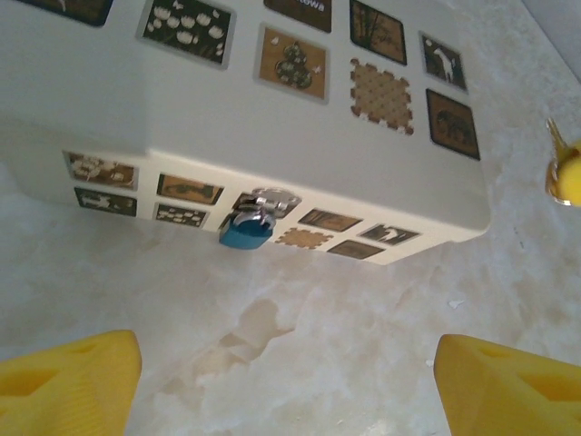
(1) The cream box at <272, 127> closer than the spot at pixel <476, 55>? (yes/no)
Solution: Yes
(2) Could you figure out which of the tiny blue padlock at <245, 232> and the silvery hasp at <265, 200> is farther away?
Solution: The tiny blue padlock
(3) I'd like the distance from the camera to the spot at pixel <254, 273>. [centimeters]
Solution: About 22.0 cm
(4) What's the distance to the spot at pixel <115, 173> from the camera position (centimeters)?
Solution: About 15.4 cm
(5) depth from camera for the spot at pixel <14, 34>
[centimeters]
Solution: About 12.6 cm
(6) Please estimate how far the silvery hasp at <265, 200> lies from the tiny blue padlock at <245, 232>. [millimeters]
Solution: About 32 mm
